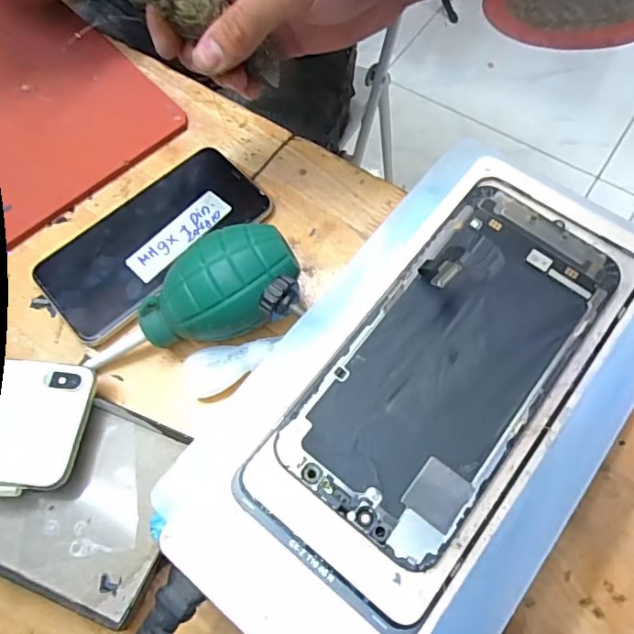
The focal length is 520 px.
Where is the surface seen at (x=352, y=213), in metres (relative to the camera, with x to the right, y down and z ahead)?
(0.025, -0.073, 0.366)

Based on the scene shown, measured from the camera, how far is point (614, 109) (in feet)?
4.209

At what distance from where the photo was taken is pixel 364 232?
1.179ft

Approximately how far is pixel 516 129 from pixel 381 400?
1265 millimetres

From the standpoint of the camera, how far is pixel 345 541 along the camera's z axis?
15.9cm

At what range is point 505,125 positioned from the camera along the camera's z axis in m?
1.256

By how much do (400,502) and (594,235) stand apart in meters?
0.123

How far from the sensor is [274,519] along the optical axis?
0.162 meters

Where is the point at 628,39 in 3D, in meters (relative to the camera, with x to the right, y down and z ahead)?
(0.805, -0.715, 1.346)

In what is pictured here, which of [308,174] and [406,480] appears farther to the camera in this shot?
[308,174]

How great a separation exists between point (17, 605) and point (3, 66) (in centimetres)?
38.7

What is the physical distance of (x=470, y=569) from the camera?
0.510ft

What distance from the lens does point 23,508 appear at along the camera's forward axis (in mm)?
282

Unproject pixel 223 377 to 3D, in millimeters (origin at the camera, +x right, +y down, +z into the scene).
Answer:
(-56, 36, 312)

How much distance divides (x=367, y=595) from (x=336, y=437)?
47 mm

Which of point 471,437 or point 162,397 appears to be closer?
point 471,437

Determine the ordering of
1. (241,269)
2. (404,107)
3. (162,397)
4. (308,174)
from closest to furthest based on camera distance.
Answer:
1. (241,269)
2. (162,397)
3. (308,174)
4. (404,107)

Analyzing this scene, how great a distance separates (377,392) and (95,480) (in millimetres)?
197

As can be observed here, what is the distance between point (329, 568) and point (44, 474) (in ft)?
0.622

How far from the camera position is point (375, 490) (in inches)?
6.42

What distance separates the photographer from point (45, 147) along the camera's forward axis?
0.385 m

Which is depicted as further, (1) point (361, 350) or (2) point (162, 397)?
(2) point (162, 397)

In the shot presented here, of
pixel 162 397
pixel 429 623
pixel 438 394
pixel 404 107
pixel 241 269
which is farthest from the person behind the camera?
pixel 404 107
